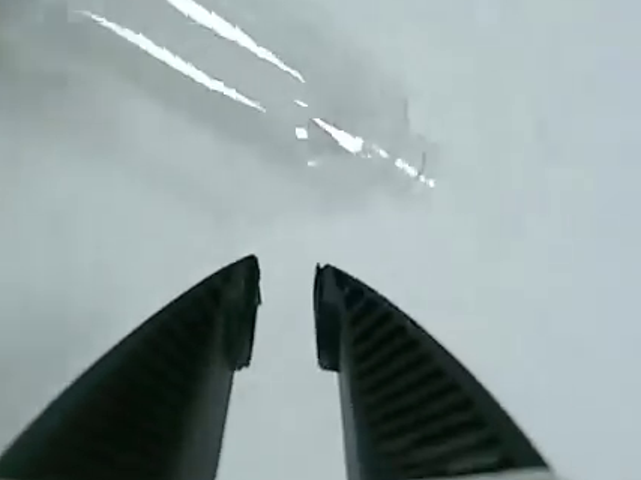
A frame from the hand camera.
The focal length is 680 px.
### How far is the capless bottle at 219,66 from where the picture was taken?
7.2in.

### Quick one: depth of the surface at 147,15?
6.8in.

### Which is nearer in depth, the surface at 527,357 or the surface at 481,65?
The surface at 481,65.

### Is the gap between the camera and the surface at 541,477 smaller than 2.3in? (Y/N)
N.

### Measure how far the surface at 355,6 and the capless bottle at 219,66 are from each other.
1.7in.

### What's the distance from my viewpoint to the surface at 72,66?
6.8in.

